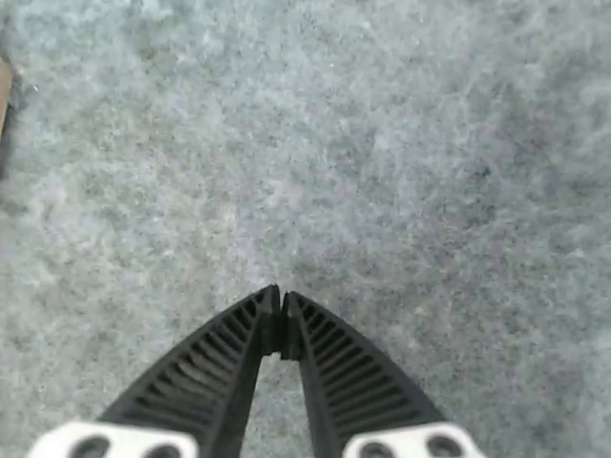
* **camera depth of pixel x=6, y=117:** 146mm
* **d(pixel x=379, y=50, pixel x=53, y=91):** 111mm
* **sensor-to-pixel x=186, y=273 distance:** 138mm
* **pixel x=388, y=322 depth value:** 134mm
* **pixel x=379, y=50 depth from viewpoint:** 144mm
* **point-to-point distance pixel x=388, y=322–pixel x=186, y=273:** 66mm
